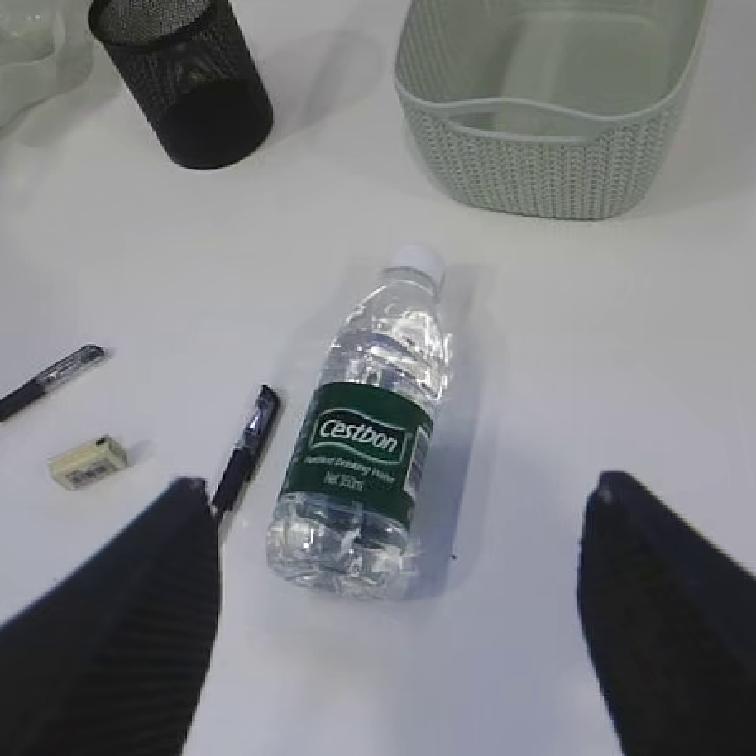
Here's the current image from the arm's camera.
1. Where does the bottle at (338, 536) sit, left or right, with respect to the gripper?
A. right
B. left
B
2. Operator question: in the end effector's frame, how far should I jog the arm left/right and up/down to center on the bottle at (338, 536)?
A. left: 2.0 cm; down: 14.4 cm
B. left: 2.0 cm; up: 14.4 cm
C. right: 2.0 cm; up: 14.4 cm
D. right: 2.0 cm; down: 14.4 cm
A
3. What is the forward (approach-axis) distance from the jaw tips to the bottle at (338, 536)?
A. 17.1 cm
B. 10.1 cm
A
